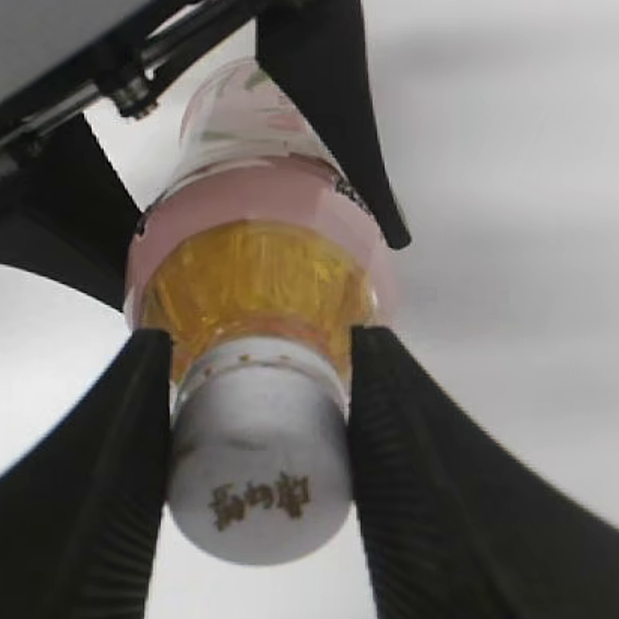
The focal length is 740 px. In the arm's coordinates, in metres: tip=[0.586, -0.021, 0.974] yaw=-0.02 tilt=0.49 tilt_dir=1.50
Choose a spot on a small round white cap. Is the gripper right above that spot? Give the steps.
Small round white cap: at (256, 461)
Where the gripper would land: (263, 385)
Offset right in the image ≈ -0.002 m
Offset up in the image ≈ -0.007 m
Image right, in the arm's axes = (cos(yaw), sin(yaw)) = (cos(-0.02), sin(-0.02)) = (1.000, -0.020)
Image up, in the arm's axes = (-sin(yaw), cos(yaw)) = (0.020, 1.000)
Move = offset right · image right + offset up · image up = -0.002 · (1.000, -0.020) + (-0.007) · (0.020, 1.000) = (-0.002, -0.007) m
New position = tip + move = (0.586, -0.021) + (-0.002, -0.007) = (0.584, -0.028) m
Length of the move = √((-0.002)² + (-0.007)²) = 0.007 m
Lined up (within 0.02 m)? 0.007 < 0.02, so yes
